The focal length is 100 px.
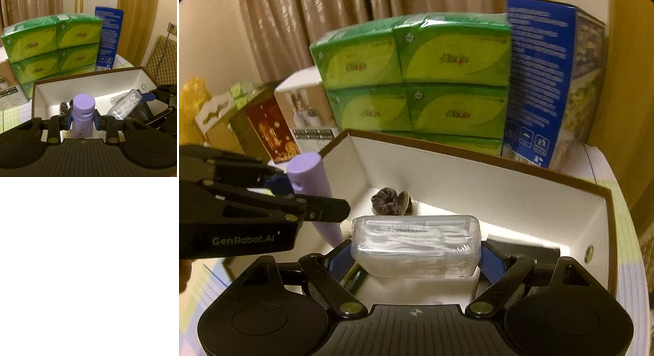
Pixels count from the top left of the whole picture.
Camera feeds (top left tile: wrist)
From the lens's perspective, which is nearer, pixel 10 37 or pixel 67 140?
pixel 67 140

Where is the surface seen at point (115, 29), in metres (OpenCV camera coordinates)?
(0.090, -0.193, 0.282)

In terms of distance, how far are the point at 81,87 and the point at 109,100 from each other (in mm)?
122

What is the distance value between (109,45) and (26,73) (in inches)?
11.21

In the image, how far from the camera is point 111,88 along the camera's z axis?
1.118ft

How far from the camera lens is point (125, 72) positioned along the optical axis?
0.304m

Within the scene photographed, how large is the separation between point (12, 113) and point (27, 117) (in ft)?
0.231

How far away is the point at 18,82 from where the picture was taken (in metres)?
0.248

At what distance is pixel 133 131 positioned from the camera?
0.067 m

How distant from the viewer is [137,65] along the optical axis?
913 millimetres

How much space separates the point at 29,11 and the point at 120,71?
1142 millimetres

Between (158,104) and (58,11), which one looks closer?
(158,104)

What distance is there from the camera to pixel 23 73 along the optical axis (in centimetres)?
23.8

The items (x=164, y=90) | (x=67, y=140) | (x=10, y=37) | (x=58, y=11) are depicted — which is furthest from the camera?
(x=58, y=11)

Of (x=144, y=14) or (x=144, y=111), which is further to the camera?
(x=144, y=14)

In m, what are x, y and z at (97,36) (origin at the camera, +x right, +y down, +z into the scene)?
(0.028, -0.154, 0.274)

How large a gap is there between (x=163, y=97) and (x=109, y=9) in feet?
0.940

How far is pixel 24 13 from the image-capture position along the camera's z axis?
27.62 inches

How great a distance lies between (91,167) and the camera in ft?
0.131

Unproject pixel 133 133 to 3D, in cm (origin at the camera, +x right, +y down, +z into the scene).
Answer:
(3.4, 3.4, 6.6)

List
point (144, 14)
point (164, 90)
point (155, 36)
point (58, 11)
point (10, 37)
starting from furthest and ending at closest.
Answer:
point (58, 11) → point (155, 36) → point (144, 14) → point (164, 90) → point (10, 37)

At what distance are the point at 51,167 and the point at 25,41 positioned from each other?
9.45 inches

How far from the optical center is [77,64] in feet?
1.046
